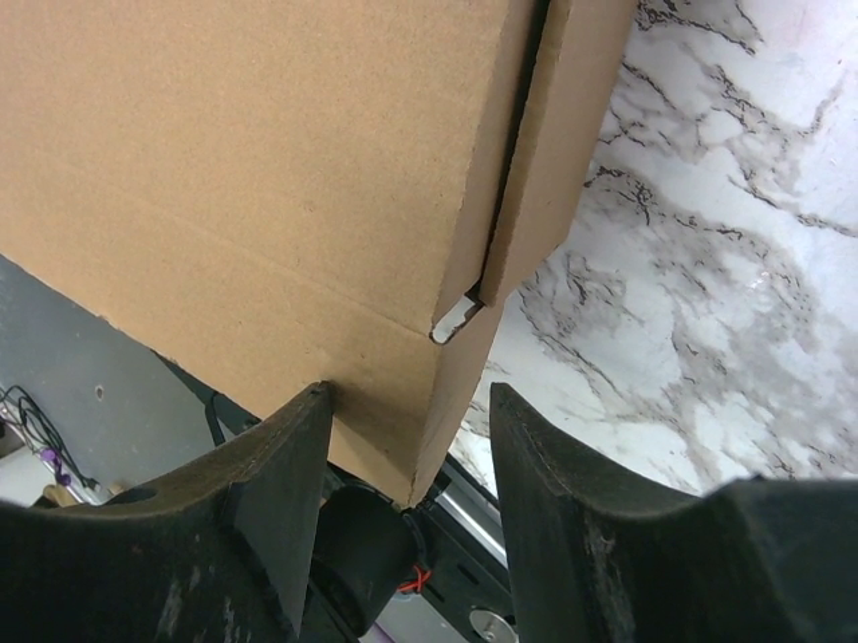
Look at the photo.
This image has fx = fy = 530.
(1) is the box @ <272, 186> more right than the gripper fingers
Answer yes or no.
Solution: no
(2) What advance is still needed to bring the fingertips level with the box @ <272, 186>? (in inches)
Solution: The box @ <272, 186> is 1.1 inches ahead.
